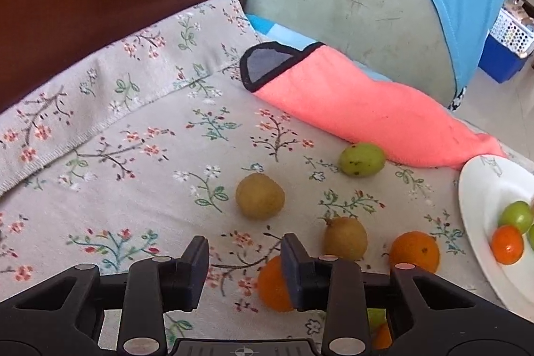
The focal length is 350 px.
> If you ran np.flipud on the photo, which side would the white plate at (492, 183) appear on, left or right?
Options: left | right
right
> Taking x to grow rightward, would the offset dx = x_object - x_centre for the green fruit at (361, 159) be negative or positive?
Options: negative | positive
positive
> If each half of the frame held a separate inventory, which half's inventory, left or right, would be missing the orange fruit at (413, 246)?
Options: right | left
left
